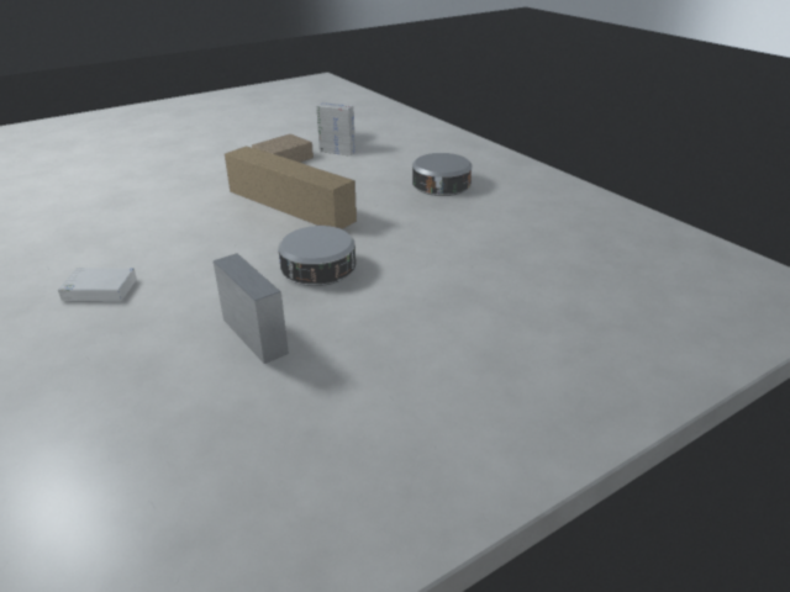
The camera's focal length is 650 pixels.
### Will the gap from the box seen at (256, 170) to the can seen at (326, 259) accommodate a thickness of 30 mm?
yes

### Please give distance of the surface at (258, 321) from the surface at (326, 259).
145 mm

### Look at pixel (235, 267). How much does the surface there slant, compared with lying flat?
0°

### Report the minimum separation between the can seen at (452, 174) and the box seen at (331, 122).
140 mm

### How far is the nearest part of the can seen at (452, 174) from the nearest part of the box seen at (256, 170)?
122 mm

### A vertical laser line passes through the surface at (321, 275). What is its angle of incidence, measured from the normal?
90°

